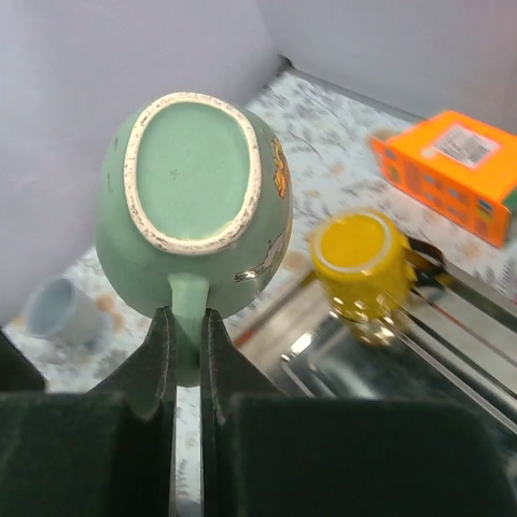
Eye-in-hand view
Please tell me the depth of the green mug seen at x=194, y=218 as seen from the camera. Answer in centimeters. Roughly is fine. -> Looking through the camera, the green mug seen at x=194, y=218 is about 12 cm away.
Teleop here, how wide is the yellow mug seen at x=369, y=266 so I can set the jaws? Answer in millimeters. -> The true width of the yellow mug seen at x=369, y=266 is 117 mm.
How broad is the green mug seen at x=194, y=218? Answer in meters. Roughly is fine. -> For the green mug seen at x=194, y=218, the width is 0.07 m.
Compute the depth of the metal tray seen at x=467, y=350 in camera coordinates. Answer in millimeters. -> In camera coordinates, the metal tray seen at x=467, y=350 has a depth of 385 mm.
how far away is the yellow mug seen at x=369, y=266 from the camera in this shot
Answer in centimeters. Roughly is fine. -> The yellow mug seen at x=369, y=266 lies at roughly 38 cm from the camera.
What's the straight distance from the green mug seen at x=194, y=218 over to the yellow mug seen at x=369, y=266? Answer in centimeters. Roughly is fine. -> The distance from the green mug seen at x=194, y=218 to the yellow mug seen at x=369, y=266 is 30 cm.
